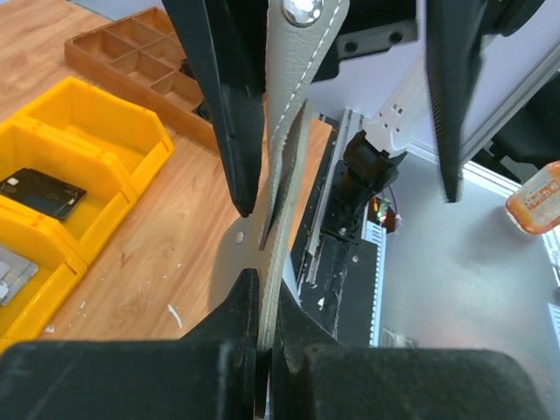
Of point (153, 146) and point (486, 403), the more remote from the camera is point (153, 146).
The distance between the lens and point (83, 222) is 48.2 cm.
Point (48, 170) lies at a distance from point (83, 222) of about 9.5 cm.
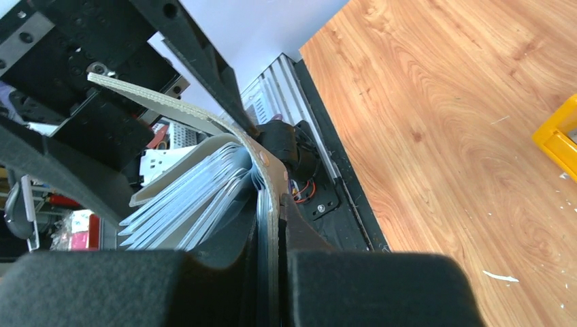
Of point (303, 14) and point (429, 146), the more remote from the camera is point (303, 14).
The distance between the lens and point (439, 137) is 42.2 cm.
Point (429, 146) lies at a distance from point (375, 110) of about 11.3 cm.
